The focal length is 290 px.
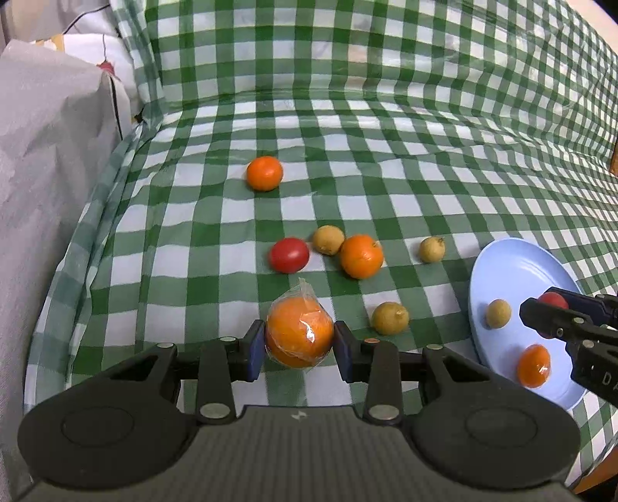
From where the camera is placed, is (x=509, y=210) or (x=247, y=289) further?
(x=509, y=210)

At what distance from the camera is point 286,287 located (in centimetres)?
24.4

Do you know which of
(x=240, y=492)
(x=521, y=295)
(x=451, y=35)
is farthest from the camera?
(x=451, y=35)

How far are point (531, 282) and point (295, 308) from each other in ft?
0.957

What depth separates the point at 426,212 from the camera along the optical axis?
0.306 metres

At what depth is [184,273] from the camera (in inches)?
9.31

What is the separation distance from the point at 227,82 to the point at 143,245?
1.013 ft

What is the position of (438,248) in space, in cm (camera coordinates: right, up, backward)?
(13.3, 0.8, -25.8)

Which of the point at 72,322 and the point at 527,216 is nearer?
the point at 72,322

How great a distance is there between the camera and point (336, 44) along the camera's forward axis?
1.230 feet

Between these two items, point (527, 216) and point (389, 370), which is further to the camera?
point (527, 216)

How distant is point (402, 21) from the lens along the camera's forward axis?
343 millimetres

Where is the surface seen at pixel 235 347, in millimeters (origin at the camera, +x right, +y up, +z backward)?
(-25, -34, -103)

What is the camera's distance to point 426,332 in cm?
22.5

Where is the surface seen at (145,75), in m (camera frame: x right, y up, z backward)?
(-0.229, 0.267, -0.313)

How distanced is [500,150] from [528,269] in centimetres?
26.8

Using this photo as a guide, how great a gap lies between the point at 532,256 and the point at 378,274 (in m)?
0.204

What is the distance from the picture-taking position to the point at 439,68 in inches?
15.94

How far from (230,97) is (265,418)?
0.479m

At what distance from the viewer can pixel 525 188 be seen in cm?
35.4

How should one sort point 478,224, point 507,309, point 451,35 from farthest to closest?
point 451,35
point 478,224
point 507,309

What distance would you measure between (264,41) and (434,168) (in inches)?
12.78

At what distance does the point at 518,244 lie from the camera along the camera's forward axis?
262 mm
